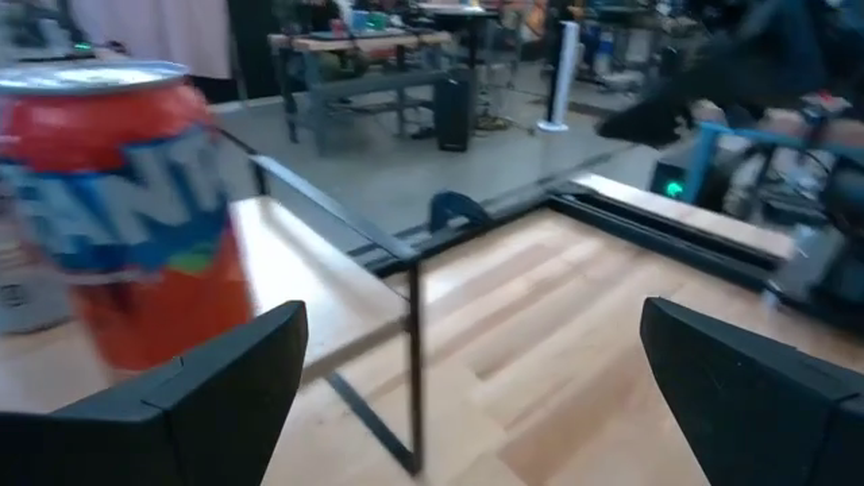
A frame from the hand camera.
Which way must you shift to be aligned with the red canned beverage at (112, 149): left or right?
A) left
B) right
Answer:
A)
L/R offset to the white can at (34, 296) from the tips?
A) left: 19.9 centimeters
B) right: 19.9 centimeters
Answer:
A)
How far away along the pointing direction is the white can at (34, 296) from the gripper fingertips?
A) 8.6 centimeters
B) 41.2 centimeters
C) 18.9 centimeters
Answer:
A)
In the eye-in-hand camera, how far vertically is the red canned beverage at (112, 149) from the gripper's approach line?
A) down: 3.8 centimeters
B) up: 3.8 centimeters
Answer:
B)
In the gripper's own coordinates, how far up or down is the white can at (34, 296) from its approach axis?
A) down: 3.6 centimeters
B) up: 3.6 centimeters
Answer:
A)
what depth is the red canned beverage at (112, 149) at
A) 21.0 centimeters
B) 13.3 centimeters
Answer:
B)
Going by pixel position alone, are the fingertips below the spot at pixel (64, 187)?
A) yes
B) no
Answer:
A)
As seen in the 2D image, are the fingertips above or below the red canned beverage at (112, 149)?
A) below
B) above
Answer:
A)
